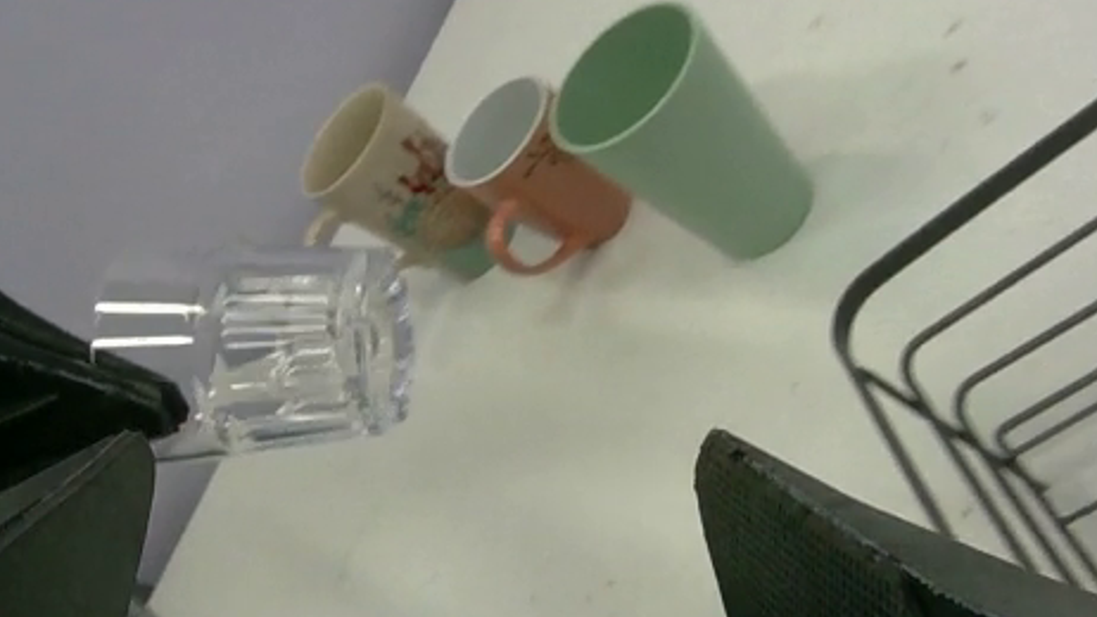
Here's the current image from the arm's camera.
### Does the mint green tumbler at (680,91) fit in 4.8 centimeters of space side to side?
No

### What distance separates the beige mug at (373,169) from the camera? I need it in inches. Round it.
Roughly 24 inches from the viewpoint.

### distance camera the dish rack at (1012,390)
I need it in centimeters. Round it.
37 centimeters.

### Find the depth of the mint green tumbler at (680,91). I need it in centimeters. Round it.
About 41 centimeters from the camera.

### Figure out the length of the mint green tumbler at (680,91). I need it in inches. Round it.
Around 6 inches long.

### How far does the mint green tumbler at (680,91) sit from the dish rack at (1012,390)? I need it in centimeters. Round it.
Close to 18 centimeters.

